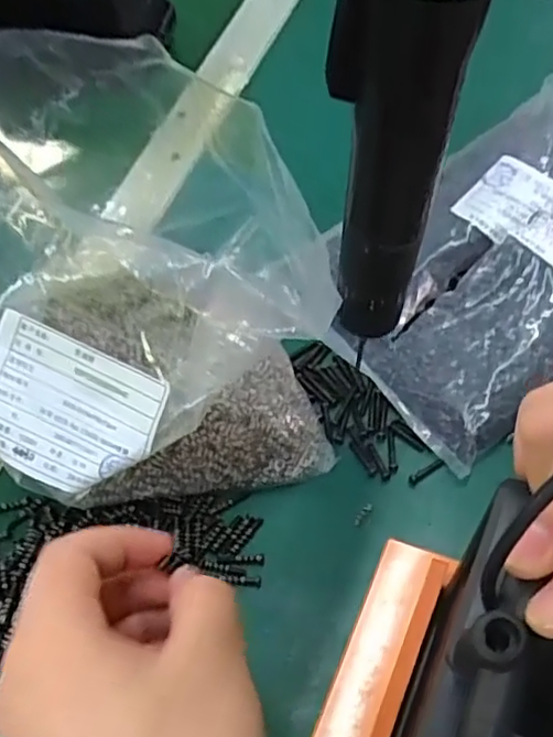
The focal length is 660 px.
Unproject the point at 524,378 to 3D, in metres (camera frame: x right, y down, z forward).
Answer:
(0.151, 0.009, 0.396)

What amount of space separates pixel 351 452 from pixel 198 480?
9.4cm

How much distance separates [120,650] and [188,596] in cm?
3.2

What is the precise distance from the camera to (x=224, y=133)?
387 mm

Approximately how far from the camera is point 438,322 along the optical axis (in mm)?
432

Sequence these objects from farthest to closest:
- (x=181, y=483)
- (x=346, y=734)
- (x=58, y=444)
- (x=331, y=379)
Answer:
(x=331, y=379), (x=181, y=483), (x=58, y=444), (x=346, y=734)

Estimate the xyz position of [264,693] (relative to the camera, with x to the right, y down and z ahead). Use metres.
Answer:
(-0.007, 0.170, 0.319)

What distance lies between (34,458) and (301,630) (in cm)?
15.9

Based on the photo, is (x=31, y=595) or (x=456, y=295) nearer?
(x=31, y=595)

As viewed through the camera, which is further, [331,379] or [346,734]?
[331,379]

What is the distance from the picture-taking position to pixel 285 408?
38.8cm

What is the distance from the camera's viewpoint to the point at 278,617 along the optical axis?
343 millimetres

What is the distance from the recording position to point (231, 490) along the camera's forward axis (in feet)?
1.266

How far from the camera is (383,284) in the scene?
1.006 ft

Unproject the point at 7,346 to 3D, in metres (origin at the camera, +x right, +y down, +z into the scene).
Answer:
(-0.124, -0.003, 0.343)

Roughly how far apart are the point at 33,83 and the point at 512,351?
0.280 m

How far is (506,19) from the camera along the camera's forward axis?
66.6 centimetres

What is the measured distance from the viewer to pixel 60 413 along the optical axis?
0.334 meters

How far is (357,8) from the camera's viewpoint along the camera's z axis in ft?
0.798

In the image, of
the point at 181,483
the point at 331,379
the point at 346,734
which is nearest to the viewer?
the point at 346,734

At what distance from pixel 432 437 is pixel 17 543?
246 mm

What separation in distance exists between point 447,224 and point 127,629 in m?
0.336

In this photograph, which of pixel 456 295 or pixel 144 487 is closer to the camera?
pixel 144 487
